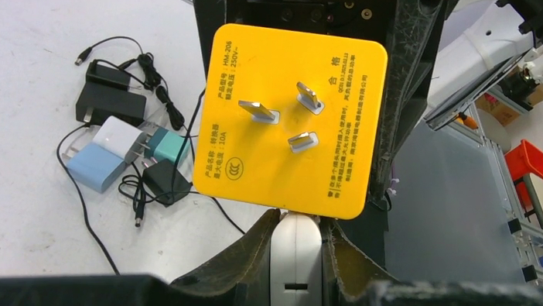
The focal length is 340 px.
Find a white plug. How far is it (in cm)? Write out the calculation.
Location: (120, 137)
Edges: (112, 153), (129, 125)
Span in pixels = √((129 − 112)² + (153 − 125)²) = 33 px
Actual span ≈ 4.0 cm
Depth = focal length × actual span ÷ span in pixels = 340 × 4.0 ÷ 33 = 41.2 cm
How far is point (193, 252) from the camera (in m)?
0.401
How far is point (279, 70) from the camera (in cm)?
11.1
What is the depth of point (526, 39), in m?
0.406
